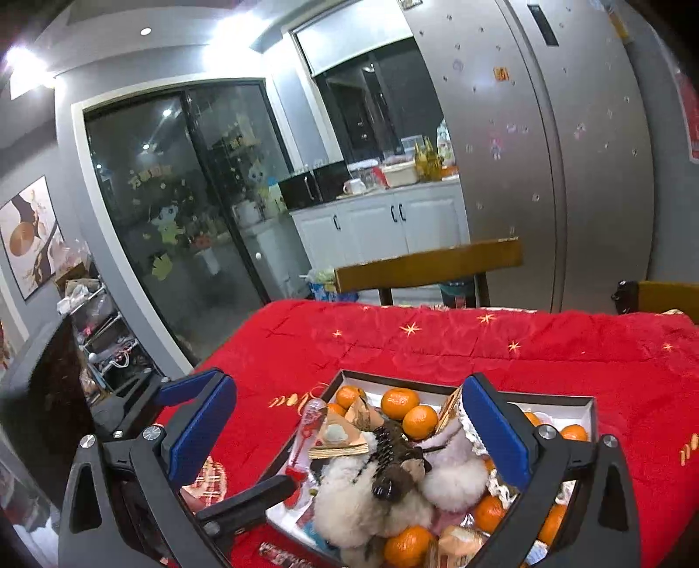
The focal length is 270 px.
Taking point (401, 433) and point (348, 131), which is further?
point (348, 131)

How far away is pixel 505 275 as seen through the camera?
1054 millimetres

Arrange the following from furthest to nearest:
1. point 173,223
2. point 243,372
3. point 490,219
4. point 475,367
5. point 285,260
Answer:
point 285,260, point 173,223, point 490,219, point 243,372, point 475,367

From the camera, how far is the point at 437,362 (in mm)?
352

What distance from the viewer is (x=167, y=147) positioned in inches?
49.42

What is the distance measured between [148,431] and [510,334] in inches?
16.07

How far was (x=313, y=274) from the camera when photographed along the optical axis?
83.99 inches

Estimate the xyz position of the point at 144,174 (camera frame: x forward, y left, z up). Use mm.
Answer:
(1166, 1240, 747)

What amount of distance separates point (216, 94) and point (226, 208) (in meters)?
0.978

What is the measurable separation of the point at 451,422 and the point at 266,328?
1.497 feet

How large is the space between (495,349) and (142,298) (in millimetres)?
1582

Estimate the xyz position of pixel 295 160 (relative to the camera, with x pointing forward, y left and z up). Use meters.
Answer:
(2.108, 0.460, 1.190)

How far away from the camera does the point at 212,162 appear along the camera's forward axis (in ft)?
5.094

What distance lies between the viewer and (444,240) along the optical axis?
154.4 centimetres

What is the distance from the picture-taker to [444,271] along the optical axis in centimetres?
67.8

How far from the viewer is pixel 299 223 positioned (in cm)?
204.1

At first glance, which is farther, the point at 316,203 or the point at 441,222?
the point at 316,203

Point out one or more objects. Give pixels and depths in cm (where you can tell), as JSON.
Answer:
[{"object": "tabletop", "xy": [480, 349], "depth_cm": 34.0}, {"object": "plush toy", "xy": [371, 493]}, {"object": "box", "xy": [586, 403]}, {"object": "red tablecloth", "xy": [437, 341], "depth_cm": 38.6}]
